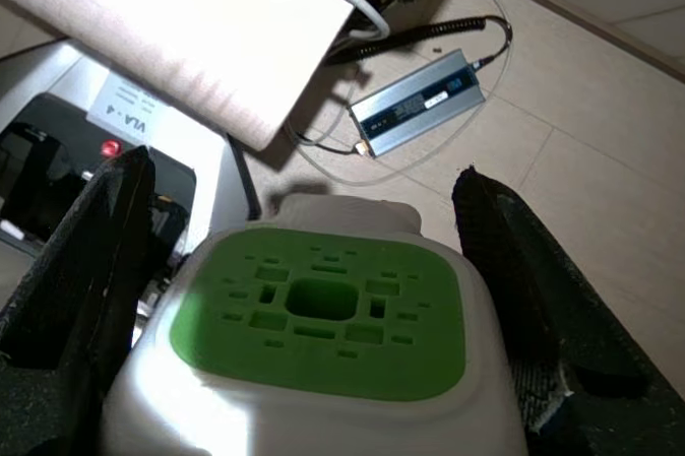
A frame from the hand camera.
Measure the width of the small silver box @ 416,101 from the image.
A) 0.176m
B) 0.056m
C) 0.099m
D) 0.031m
C
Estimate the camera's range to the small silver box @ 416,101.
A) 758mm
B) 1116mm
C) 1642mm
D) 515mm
B
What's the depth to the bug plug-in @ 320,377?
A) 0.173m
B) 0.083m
B
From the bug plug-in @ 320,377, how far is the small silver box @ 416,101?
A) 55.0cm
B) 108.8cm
B
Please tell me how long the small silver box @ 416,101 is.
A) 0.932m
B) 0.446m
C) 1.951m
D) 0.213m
D
